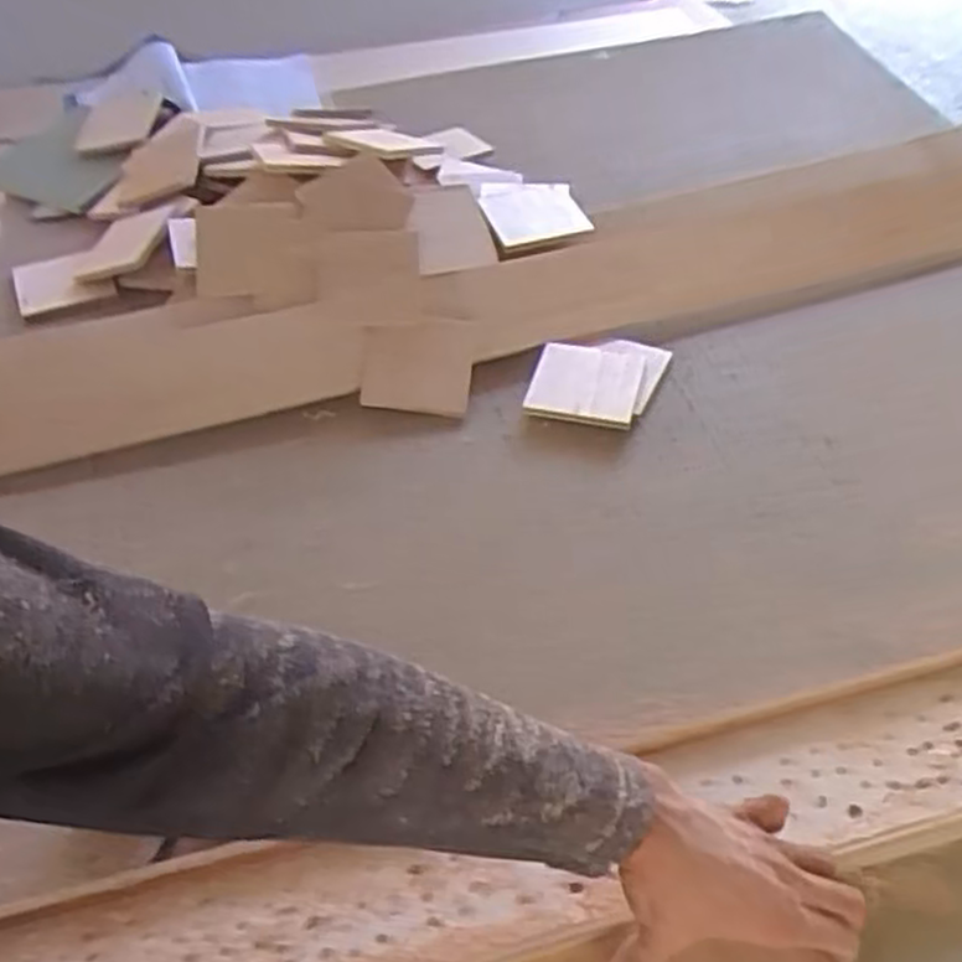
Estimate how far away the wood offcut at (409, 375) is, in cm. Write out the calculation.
Edges: (362, 370), (472, 370)
Physical size ~ 10.8 cm
Size in the image = 472 - 362 = 110 px
Focal length ~ 960 px
Depth = focal length * physical size / size in the image = 960 * 10.8 / 110 = 94.3 cm
